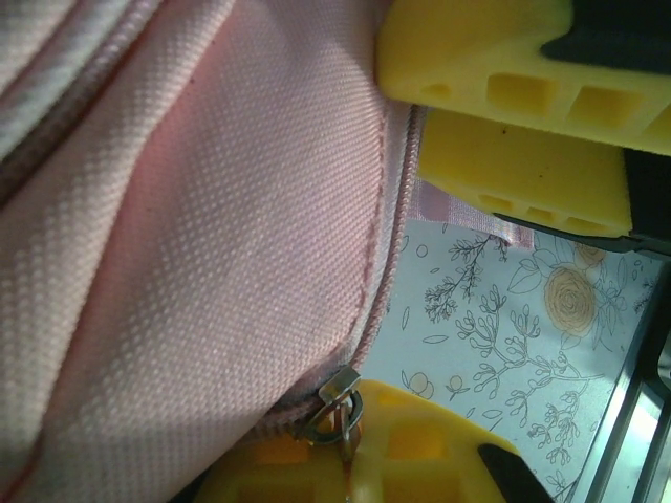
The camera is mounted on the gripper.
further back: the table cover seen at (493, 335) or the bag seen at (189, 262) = table cover
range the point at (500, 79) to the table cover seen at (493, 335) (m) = 0.16
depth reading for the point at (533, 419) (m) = 0.20
